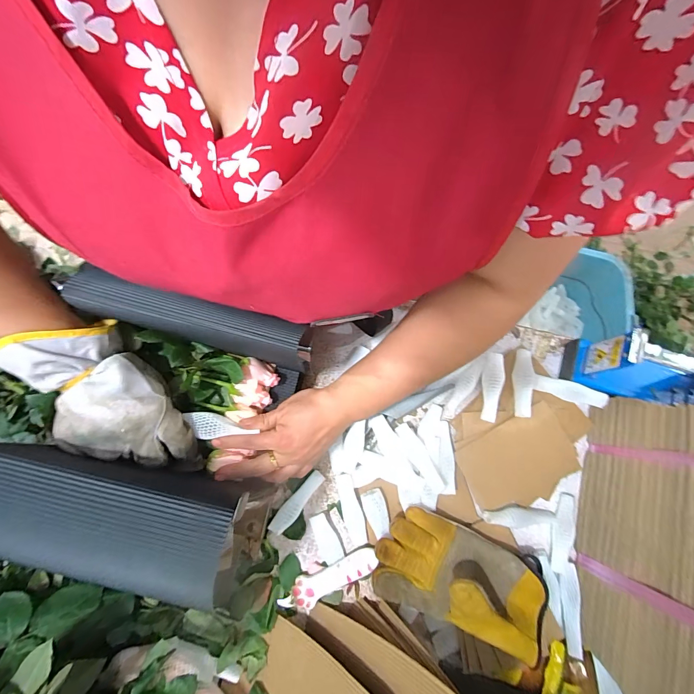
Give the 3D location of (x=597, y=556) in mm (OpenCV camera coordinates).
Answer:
(293, 245, 405)

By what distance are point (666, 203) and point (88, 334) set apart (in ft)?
1.382

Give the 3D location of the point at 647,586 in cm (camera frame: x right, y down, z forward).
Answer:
(29.5, 23.5, 34.0)

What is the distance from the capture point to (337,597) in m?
0.427

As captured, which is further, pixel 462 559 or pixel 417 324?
pixel 462 559

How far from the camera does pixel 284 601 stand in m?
0.415

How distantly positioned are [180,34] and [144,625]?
0.548 m

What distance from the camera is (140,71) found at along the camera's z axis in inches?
6.04

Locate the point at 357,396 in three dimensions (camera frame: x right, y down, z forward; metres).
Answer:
(0.011, 0.050, 0.354)

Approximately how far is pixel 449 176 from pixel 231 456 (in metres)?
0.339

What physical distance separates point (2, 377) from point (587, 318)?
1.479m

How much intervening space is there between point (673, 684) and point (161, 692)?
17.33 inches

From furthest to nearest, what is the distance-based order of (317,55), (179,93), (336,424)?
(336,424) > (179,93) > (317,55)

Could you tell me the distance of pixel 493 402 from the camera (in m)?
0.460

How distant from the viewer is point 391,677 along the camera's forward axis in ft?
1.110

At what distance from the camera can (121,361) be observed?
332mm

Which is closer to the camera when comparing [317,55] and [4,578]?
[317,55]

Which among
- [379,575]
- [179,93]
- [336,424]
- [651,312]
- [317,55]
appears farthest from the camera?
[651,312]

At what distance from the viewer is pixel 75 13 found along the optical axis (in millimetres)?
134

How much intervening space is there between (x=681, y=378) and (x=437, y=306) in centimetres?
41.4

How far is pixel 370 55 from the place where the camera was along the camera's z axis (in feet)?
0.431

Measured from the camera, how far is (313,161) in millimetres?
154

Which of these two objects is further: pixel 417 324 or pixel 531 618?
pixel 531 618
